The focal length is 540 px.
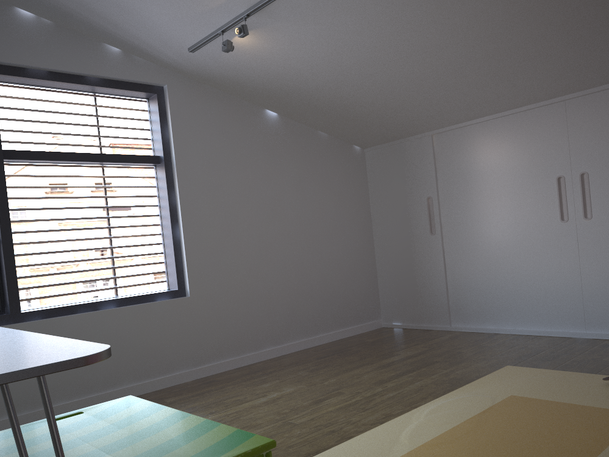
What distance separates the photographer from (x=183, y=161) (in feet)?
13.0

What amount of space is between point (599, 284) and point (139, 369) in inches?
129

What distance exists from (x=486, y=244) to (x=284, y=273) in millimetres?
1693

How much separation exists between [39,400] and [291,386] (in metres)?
1.50

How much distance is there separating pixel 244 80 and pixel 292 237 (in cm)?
134

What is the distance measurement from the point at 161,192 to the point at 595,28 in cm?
295

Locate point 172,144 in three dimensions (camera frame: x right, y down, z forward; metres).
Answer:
(-0.95, -0.61, 3.94)

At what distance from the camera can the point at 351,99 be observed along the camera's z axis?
167 inches

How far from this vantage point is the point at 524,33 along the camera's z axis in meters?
3.20

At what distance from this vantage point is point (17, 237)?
10.9 ft

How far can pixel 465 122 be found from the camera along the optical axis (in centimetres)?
451

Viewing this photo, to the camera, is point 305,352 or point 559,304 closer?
point 559,304

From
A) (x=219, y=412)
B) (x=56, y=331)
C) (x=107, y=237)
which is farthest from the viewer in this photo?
(x=107, y=237)

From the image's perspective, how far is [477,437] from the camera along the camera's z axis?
7.25 ft

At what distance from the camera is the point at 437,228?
15.7ft

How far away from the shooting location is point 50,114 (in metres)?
3.54

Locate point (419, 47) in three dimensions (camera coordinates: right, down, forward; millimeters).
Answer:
(715, -1124, 3432)

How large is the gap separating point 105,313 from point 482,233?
299 centimetres

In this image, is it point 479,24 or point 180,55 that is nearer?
point 479,24

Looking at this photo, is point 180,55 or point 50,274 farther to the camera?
point 180,55

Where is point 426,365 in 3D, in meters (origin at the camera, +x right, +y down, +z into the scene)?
(0.82, 0.92, 3.56)

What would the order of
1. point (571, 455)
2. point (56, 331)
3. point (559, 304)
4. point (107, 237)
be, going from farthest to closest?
point (559, 304), point (107, 237), point (56, 331), point (571, 455)

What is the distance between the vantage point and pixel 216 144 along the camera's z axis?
418cm
